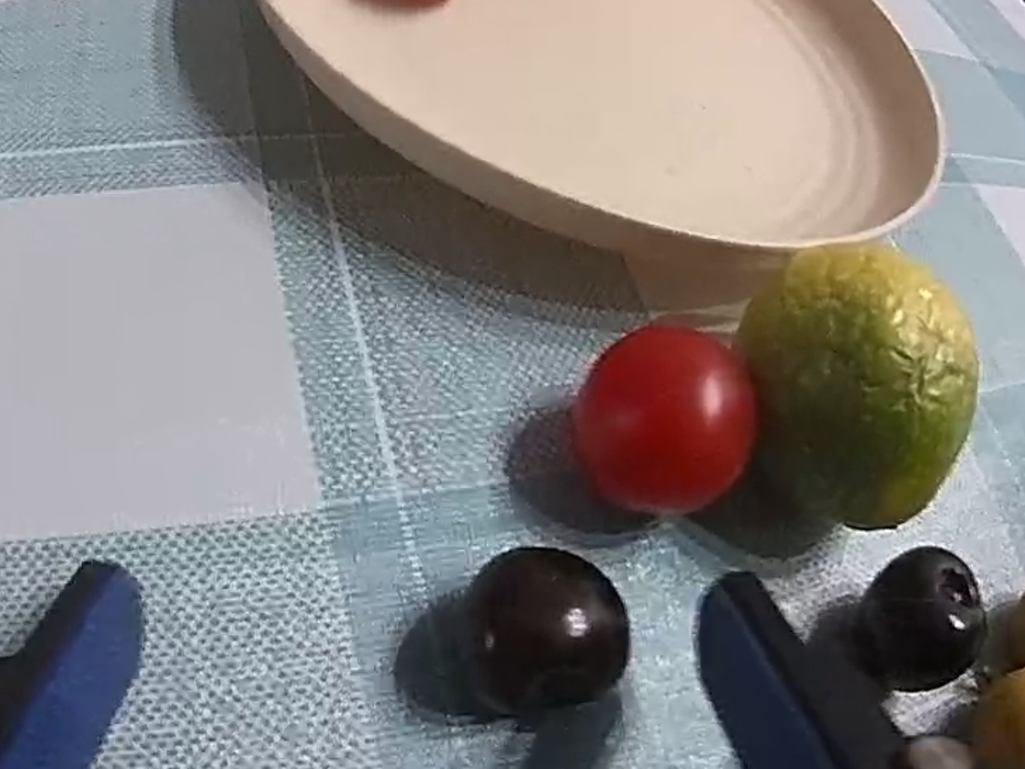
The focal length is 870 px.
Which way, up or down in the image, would the red tomato at <664, 406> have to slide to end up at the cream plate at <719, 101>?
Answer: up
If the robot picked up the cream plate at <719, 101> and set it down at the red tomato at <664, 406>, would the object move farther from the camera or closer to the camera?
Answer: closer
Looking at this image, is the red tomato at <664, 406> narrow enough for a gripper whose fingers open to 0.08 meters?
Answer: yes
Horizontally speaking, does the cream plate at <719, 101> need to move left or right to be in the middle of the image?
Answer: left
